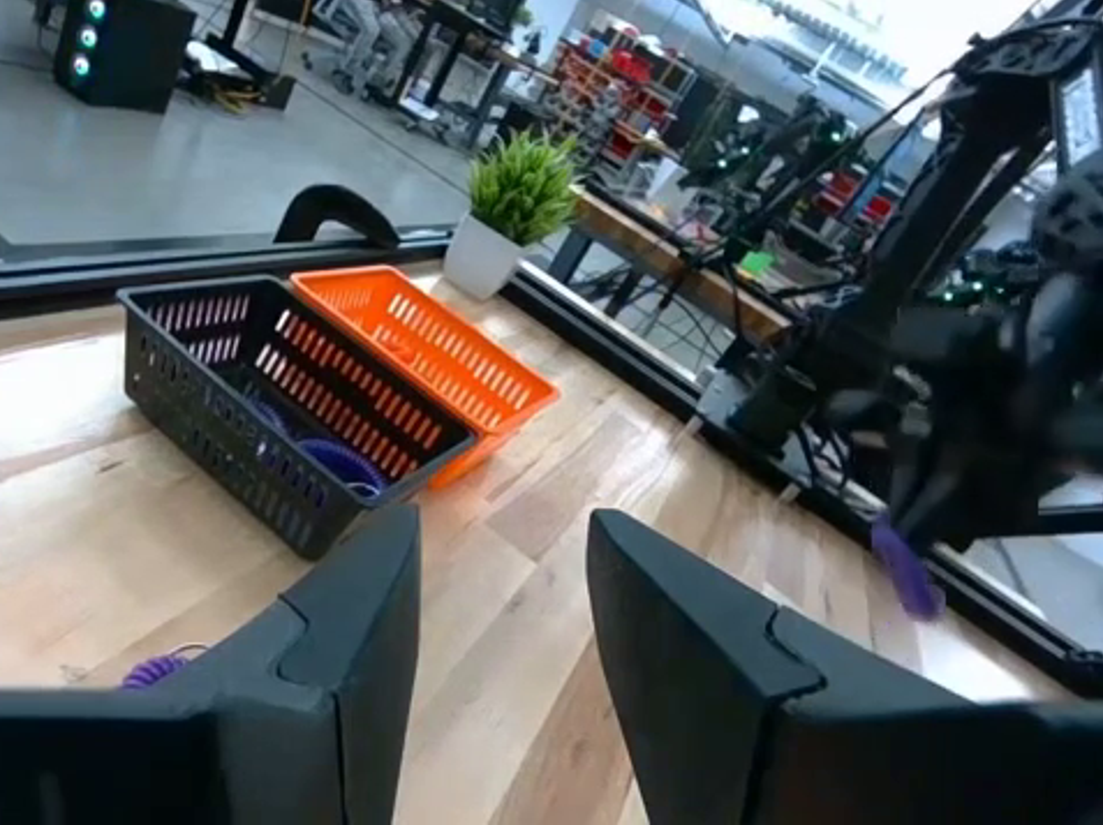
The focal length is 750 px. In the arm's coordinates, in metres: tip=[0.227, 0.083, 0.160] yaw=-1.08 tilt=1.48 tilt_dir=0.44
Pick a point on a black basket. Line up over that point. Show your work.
Black basket: at (243, 343)
Spot straight below the gripper: below the image
Gap right in the image ≈ -0.078 m
Gap up in the image ≈ 0.310 m
Image right, in the arm's axes = (cos(yaw), sin(yaw)) = (cos(-1.08), sin(-1.08)) = (0.471, -0.882)
Image up, in the arm's axes = (-sin(yaw), cos(yaw)) = (0.882, 0.471)
Move = gap right × image right + gap up × image up = -0.078 × (0.471, -0.882) + 0.310 × (0.882, 0.471) = (0.237, 0.215) m
Target = tip + move = (0.227, 0.083) + (0.237, 0.215) = (0.464, 0.298) m
Length of the move = √(0.237² + 0.215²) = 0.320 m
Lined up already (within 0.02 m)? 0.320 ≥ 0.02, so no
